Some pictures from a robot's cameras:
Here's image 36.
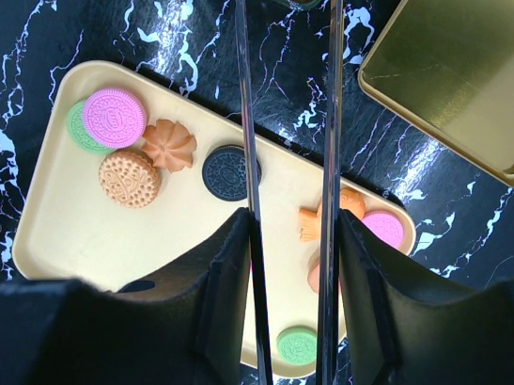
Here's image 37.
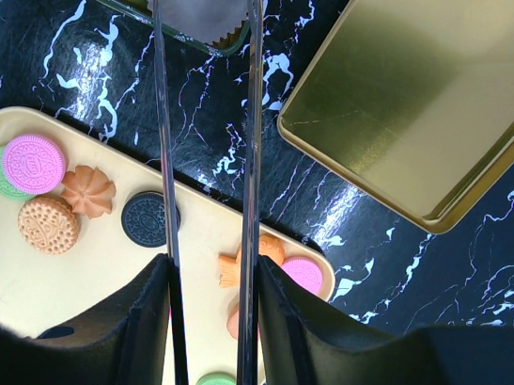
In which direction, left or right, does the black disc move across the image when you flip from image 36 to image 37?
left
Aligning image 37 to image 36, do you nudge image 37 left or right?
right
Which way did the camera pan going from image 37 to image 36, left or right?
left
